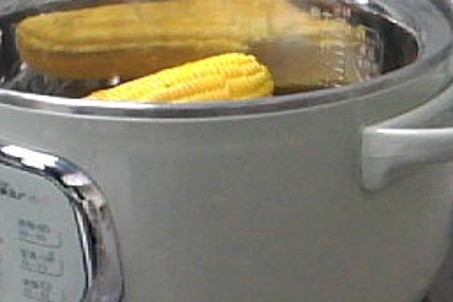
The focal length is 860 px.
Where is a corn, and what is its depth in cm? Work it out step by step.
Position in the image: (124, 37)
Edge pixels: (18, 27), (365, 44)
Size in the image = √((365 - 18)² + (44 - 27)²) = 347 px
True size ≈ 17.1 cm
Distance from the camera = focal length · true size / size in the image = 860 · 17.1 / 347 = 42.4 cm
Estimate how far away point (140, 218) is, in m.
0.29
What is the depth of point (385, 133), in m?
0.30
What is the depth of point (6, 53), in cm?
41.3
